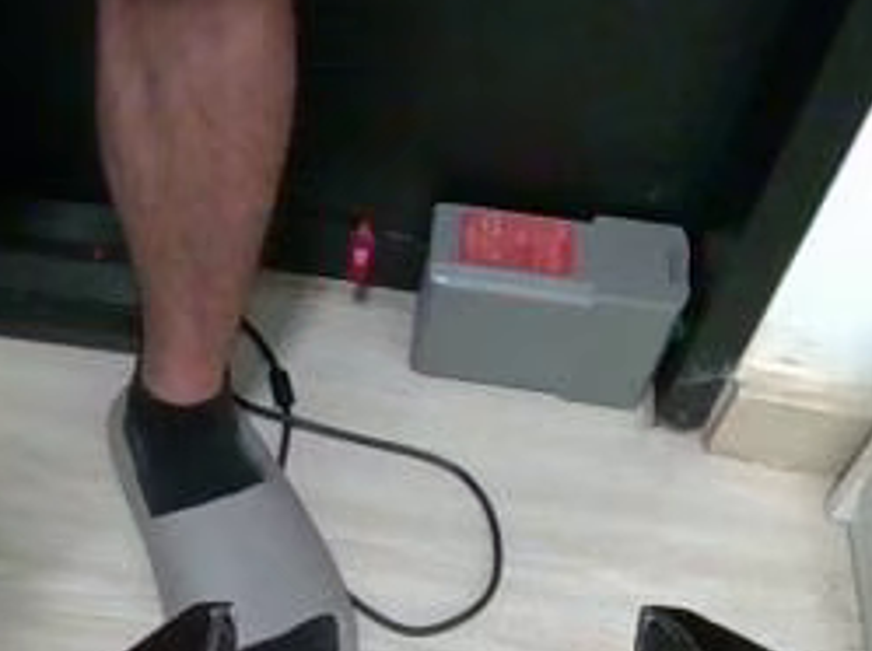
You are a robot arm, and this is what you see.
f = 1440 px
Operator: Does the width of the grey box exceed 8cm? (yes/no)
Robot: Yes.
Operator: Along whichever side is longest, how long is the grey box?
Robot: 17cm.
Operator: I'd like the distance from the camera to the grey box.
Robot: 95cm.
